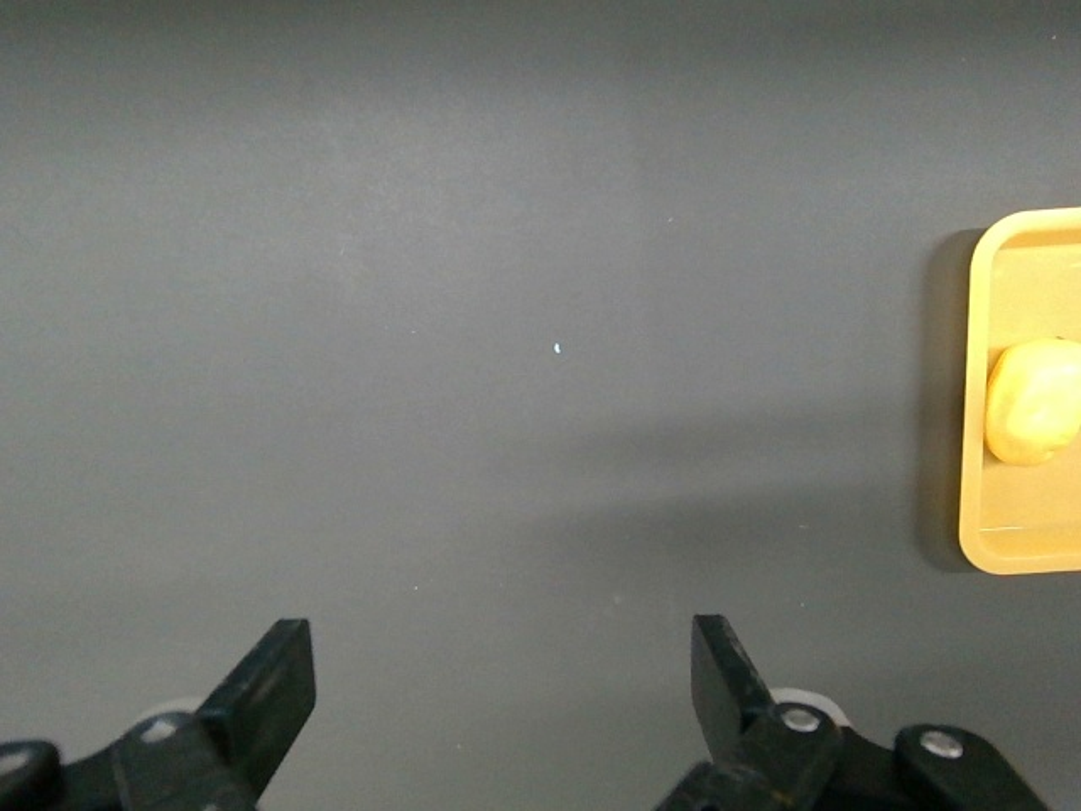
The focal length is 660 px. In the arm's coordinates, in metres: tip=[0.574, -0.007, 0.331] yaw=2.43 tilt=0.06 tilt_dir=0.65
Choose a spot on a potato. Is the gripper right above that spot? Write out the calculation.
Potato: at (1036, 399)
Spot straight below the gripper: (537, 432)
Offset right in the image ≈ 0.339 m
Offset up in the image ≈ 0.025 m
Image right, in the arm's axes = (cos(yaw), sin(yaw)) = (cos(2.43), sin(2.43)) = (-0.757, 0.653)
Image up, in the arm's axes = (-sin(yaw), cos(yaw)) = (-0.653, -0.757)
Move = offset right · image right + offset up · image up = 0.339 · (-0.757, 0.653) + 0.025 · (-0.653, -0.757) = (-0.273, 0.202) m
Target = tip + move = (0.574, -0.007) + (-0.273, 0.202) = (0.301, 0.195) m
Distance to move = √((-0.273)² + 0.202²) = 0.340 m
Lined up (within 0.02 m)? 0.340 ≥ 0.02, so no
